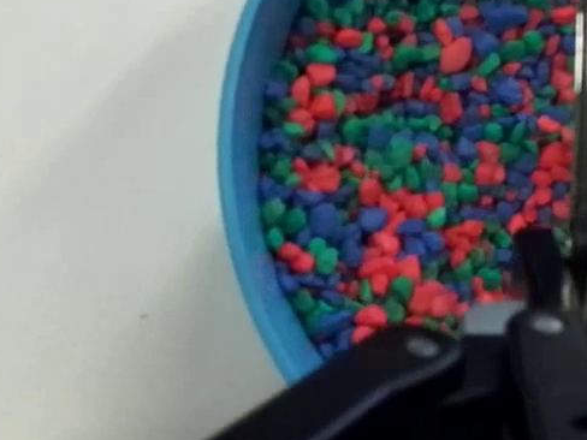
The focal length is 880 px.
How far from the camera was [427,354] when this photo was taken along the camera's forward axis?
0.117 metres

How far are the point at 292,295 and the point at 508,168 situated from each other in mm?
79

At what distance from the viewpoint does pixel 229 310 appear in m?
0.251

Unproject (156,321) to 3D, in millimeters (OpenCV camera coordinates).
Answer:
(-36, 27, 246)

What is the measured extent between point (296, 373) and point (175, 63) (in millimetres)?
105

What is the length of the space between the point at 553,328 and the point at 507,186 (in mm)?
134

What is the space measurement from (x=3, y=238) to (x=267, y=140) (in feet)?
0.251

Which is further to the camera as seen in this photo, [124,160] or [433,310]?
[124,160]

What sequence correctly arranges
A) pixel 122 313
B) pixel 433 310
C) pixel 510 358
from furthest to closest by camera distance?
pixel 122 313
pixel 433 310
pixel 510 358

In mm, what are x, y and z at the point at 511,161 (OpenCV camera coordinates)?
(63, -17, 248)

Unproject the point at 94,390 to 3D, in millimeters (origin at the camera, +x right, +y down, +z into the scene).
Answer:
(-51, 45, 241)

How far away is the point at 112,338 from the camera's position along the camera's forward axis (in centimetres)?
24.3

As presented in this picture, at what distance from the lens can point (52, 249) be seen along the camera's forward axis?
0.241 m

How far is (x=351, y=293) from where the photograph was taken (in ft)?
0.728

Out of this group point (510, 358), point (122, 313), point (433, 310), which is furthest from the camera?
point (122, 313)

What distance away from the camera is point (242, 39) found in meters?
0.190

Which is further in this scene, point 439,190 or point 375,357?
point 439,190

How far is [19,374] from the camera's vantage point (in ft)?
0.779

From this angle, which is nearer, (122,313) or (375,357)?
(375,357)

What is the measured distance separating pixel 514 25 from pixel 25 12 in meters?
0.131

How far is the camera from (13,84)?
242 mm

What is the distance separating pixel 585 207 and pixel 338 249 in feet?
0.273

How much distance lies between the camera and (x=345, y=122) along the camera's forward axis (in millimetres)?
230
